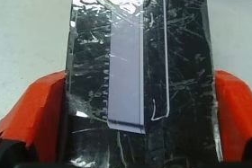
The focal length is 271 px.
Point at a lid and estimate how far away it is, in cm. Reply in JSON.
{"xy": [138, 39], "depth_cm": 11.8}
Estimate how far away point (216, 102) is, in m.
0.11
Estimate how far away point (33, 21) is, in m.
0.15
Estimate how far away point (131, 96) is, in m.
0.11
